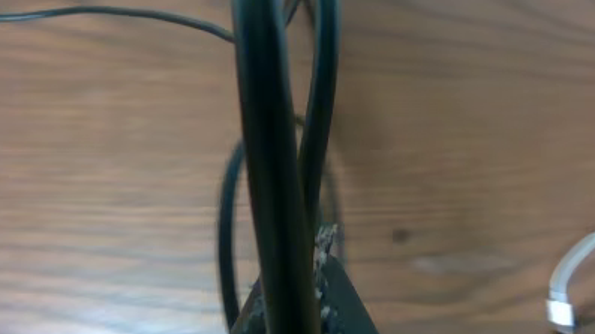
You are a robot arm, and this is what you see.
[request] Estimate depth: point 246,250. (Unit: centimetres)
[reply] About 35.9 cm.
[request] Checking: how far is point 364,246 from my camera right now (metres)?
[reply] About 0.373 m.
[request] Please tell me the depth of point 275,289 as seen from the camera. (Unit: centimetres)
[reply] About 6.6 cm.
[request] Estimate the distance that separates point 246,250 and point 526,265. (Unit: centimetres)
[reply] About 22.3 cm.
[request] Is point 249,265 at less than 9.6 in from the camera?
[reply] No.
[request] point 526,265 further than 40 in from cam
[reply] No.
